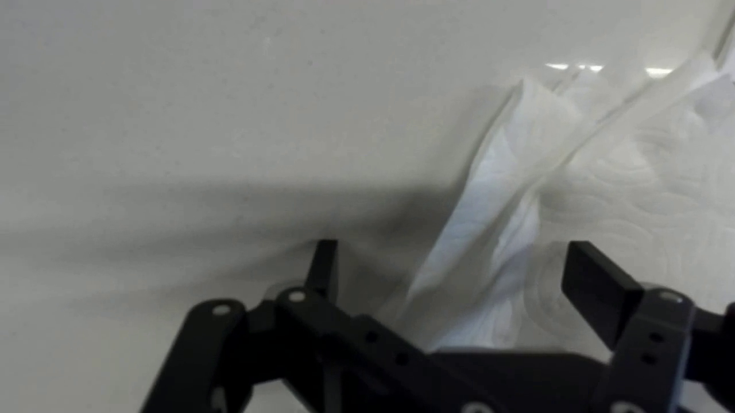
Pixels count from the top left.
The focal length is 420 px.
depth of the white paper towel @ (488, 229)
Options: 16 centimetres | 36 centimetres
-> 16 centimetres
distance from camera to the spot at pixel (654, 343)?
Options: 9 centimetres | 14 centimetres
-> 9 centimetres
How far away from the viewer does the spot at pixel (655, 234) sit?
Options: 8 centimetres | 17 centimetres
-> 17 centimetres
